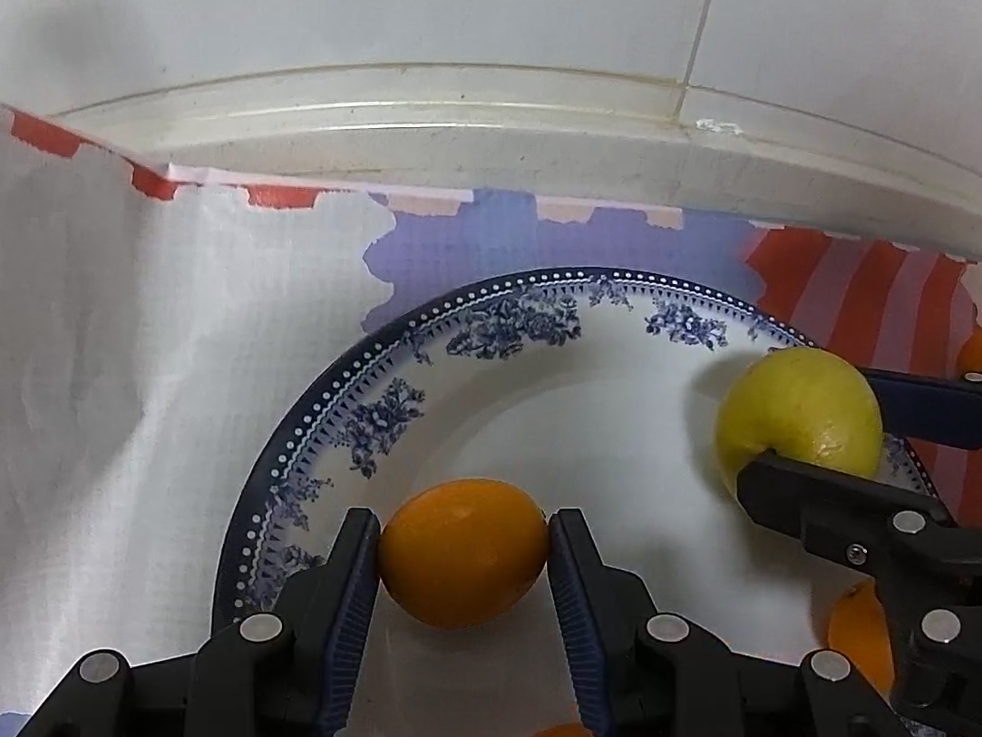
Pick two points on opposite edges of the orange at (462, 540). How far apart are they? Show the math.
Real size: about 3.2 cm
Opposite edges: (458, 480), (469, 628)
Apparent size = sqrt((469 - 458)^2 + (628 - 480)^2) = 148 px
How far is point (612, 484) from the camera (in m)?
0.150
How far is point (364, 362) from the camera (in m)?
0.157
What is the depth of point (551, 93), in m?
0.188
